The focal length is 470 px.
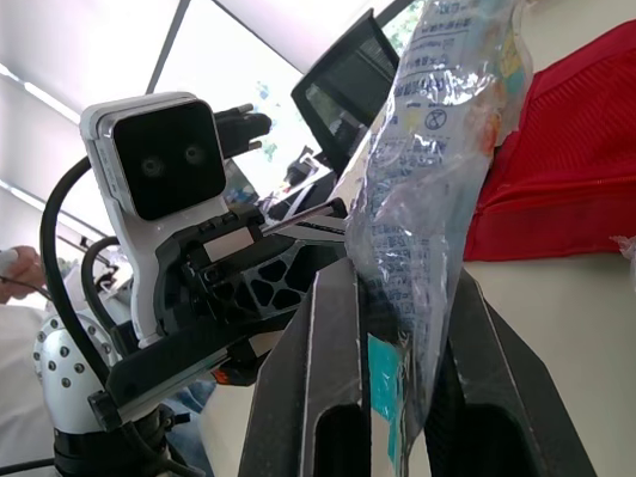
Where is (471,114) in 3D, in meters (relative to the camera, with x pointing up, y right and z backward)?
(0.020, 0.025, -0.076)

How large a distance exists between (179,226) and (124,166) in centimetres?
3.1

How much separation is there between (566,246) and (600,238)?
0.024 meters

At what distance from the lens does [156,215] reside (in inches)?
7.23

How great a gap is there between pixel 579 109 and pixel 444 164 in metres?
0.312

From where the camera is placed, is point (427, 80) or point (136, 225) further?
point (136, 225)

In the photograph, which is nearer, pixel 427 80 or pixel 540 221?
pixel 427 80

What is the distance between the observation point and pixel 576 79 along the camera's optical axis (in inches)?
13.50

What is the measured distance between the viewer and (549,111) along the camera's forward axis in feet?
1.180

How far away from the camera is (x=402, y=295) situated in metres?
0.071

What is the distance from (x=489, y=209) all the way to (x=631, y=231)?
116mm

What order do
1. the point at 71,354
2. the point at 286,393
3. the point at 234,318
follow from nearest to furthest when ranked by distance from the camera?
the point at 286,393 → the point at 234,318 → the point at 71,354

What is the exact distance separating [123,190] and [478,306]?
0.146 metres

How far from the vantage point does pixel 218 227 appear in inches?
7.03

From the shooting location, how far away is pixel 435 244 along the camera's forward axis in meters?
0.070

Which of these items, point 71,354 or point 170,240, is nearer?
point 170,240

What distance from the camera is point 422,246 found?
0.071 m

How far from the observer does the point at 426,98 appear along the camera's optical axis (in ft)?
0.264

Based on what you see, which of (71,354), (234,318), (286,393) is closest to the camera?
(286,393)

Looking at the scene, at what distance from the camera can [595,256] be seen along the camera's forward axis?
0.852 ft

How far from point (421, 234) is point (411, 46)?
0.038 meters

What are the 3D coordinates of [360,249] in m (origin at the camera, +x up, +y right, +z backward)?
(-0.002, 0.007, -0.081)

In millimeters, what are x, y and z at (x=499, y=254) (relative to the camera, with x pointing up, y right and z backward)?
(-10, 124, -320)
